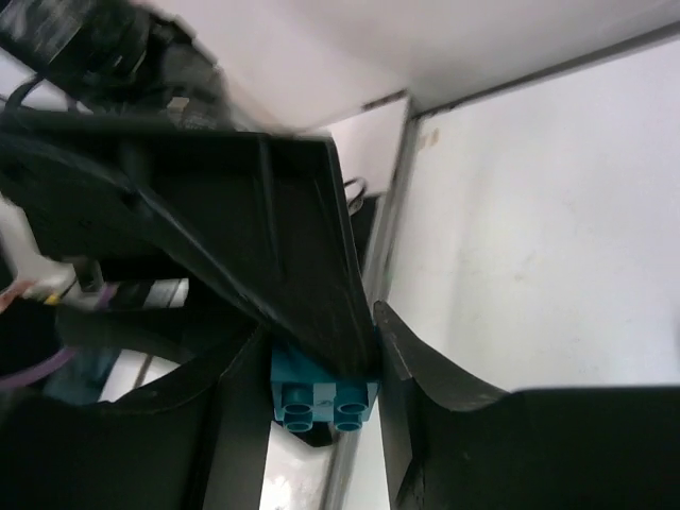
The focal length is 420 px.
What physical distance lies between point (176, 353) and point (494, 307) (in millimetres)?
358

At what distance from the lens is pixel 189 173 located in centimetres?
13.6

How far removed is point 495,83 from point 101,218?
2.247 feet

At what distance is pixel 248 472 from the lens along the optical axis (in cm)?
9.3

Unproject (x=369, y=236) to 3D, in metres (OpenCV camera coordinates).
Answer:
(0.038, -0.031, 0.599)

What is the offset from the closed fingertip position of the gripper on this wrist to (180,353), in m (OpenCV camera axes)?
(-0.059, 0.018, 0.016)

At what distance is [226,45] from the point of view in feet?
2.313

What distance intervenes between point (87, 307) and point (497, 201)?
44.9 cm

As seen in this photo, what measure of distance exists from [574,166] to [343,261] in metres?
0.435

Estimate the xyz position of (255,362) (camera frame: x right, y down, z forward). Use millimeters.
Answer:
(-21, 26, 102)

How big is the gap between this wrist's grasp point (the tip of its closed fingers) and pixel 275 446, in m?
0.440

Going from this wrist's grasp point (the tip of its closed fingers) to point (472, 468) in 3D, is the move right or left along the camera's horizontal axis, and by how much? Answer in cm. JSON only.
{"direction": "right", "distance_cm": 2.0}

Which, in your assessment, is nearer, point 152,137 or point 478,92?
point 152,137

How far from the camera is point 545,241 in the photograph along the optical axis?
1.453 feet

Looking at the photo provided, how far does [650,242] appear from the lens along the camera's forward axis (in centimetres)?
38.1

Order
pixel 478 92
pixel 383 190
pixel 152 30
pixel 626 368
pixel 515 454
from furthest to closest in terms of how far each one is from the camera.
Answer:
pixel 478 92, pixel 383 190, pixel 626 368, pixel 152 30, pixel 515 454

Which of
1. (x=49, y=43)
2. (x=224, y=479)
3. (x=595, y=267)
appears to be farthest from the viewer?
(x=595, y=267)

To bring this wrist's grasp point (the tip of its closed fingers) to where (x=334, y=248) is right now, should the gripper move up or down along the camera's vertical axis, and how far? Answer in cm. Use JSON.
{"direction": "up", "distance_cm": 2.2}

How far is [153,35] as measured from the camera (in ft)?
0.691

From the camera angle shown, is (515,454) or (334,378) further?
(334,378)

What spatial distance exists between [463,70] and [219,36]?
0.404 meters

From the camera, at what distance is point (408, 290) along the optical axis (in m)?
0.520

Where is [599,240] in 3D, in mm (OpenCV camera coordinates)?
(253, -17, 409)

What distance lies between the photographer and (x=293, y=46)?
0.682m

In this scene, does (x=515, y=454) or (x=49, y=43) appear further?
(x=49, y=43)

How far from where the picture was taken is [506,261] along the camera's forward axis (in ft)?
1.504

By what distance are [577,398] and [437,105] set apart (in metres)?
0.771
